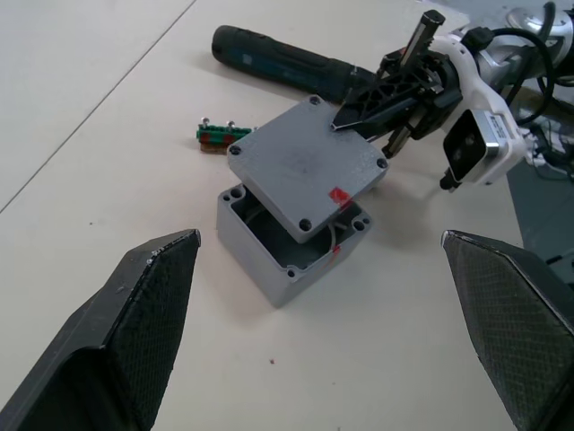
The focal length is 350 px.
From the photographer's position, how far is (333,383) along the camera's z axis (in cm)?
20.1

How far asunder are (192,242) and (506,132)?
221 millimetres

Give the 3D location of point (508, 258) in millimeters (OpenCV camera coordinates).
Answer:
(47, 9, 73)

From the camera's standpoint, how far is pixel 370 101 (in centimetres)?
22.7

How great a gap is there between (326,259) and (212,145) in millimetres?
143

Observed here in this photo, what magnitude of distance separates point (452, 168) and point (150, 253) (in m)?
0.233

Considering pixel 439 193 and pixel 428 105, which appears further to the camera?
pixel 439 193

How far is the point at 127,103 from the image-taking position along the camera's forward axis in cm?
30.5

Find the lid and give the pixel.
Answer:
[305,162]

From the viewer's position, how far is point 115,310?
61 mm

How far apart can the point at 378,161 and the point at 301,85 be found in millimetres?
173

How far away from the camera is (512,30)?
27.0 cm

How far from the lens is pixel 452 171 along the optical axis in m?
0.251

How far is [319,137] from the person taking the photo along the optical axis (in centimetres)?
22.0

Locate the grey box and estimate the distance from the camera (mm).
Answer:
[270, 261], 197 mm

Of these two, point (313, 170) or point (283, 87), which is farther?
point (283, 87)

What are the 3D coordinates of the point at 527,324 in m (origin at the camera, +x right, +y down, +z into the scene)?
(0.045, 0.021, 0.065)

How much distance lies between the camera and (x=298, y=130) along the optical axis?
0.219 m

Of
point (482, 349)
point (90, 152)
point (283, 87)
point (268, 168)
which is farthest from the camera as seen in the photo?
point (283, 87)
